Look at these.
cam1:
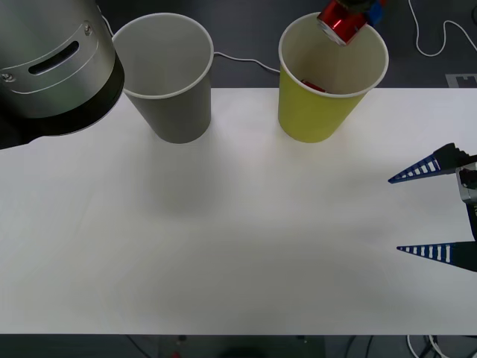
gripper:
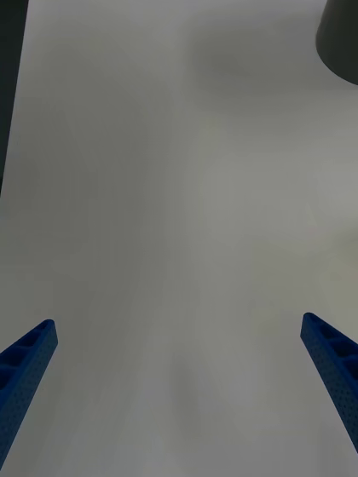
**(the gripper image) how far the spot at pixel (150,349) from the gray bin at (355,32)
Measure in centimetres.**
43.4

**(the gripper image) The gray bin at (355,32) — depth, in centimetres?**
39.2

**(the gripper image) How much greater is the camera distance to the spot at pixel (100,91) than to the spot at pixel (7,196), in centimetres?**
5.6

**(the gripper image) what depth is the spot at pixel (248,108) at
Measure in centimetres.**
42.4

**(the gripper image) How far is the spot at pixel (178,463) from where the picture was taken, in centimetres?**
28.9

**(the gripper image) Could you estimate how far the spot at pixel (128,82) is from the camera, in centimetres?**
42.6

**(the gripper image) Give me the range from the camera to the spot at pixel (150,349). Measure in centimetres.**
31.8

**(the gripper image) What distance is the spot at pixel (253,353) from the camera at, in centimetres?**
32.5

